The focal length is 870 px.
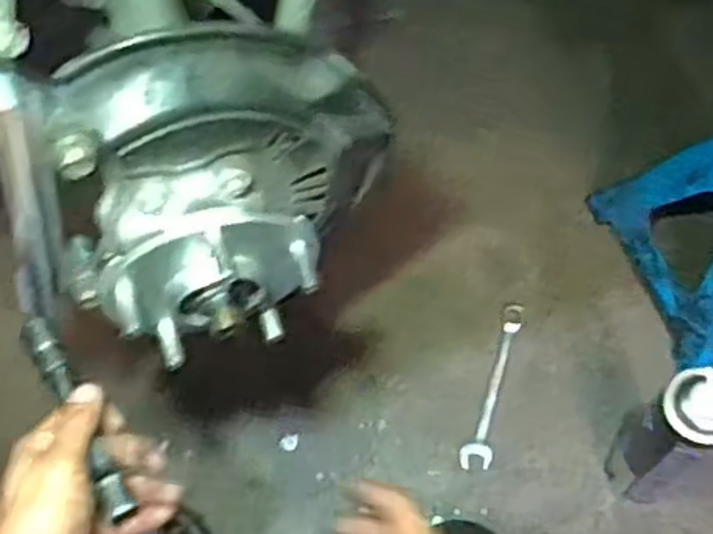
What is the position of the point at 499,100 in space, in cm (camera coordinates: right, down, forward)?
(18.0, -20.9, 109.1)

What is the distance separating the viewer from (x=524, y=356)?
3.107 ft

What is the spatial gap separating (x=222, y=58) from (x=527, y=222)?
23.22 inches

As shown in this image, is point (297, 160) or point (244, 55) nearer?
point (244, 55)

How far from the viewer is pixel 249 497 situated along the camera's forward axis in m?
0.913

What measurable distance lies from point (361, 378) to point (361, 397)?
2.1 cm

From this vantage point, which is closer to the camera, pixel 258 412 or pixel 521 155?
pixel 258 412

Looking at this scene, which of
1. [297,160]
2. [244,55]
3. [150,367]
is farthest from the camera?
[150,367]

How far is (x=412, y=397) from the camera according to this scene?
3.110ft

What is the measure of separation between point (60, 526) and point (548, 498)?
54.5 centimetres

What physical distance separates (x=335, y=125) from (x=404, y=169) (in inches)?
19.61

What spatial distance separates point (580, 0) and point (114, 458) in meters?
0.860

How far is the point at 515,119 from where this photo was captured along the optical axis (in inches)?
42.52

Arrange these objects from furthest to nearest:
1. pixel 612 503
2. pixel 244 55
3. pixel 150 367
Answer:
pixel 150 367 → pixel 612 503 → pixel 244 55

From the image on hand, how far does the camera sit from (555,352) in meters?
0.949

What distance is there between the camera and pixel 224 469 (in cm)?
92.3

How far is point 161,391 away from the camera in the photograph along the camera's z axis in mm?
970

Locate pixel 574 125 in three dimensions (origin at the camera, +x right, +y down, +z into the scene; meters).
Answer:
(0.271, -0.176, 1.077)

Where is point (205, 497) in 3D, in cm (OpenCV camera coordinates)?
(-15.6, 23.9, 91.5)

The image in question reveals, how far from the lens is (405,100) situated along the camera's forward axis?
1.091 m

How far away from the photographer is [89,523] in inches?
19.72

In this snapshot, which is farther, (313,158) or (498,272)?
(498,272)

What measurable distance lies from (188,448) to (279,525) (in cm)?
12.5
